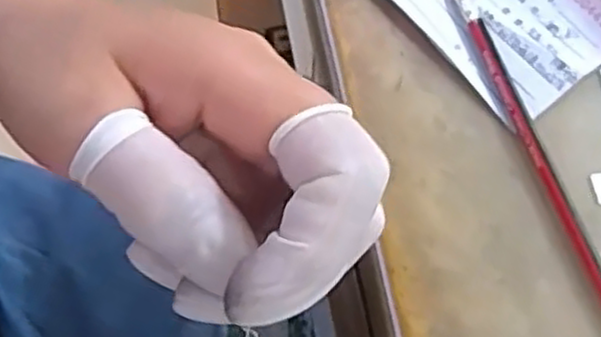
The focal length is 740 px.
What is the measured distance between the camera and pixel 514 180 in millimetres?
291

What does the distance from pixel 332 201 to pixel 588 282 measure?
0.539ft

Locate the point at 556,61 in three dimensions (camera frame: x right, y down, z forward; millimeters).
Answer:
(107, -45, 307)

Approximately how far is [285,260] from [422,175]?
15.1 cm

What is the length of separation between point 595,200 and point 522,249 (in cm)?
3.8

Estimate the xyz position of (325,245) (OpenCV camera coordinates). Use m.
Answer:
(0.005, 0.015, 0.151)

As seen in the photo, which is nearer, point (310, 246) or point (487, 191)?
point (310, 246)

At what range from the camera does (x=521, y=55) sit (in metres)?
0.310

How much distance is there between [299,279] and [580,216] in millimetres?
174

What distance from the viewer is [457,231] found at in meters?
0.283

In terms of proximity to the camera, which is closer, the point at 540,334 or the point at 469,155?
the point at 540,334

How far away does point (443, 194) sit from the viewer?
0.290 m

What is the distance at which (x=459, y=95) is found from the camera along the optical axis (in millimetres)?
306

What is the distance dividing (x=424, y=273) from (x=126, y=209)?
14.5 cm

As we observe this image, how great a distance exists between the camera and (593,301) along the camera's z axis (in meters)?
0.272

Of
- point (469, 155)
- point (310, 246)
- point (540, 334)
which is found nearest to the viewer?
point (310, 246)

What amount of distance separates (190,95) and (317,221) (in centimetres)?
4.1

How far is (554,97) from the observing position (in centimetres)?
30.3

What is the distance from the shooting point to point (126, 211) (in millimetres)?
162

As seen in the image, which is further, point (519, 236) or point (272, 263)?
point (519, 236)

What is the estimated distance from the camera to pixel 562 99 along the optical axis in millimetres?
303

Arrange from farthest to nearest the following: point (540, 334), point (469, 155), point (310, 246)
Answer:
1. point (469, 155)
2. point (540, 334)
3. point (310, 246)

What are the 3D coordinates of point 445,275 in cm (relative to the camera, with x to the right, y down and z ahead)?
(5.4, 4.0, 27.6)
